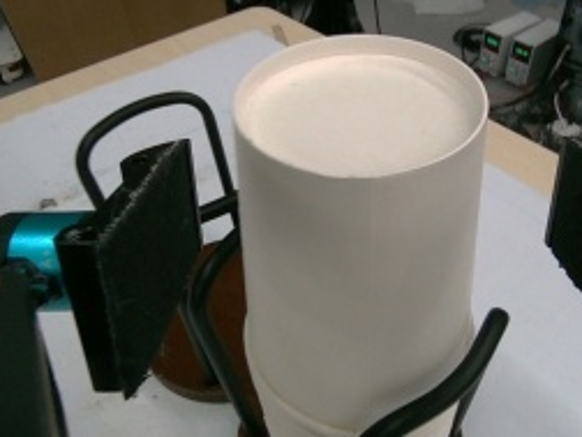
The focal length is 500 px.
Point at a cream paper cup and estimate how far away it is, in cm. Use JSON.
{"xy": [363, 105], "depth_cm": 11.4}
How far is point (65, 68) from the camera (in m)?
1.777
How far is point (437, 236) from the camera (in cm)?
10.8
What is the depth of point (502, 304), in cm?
30.3
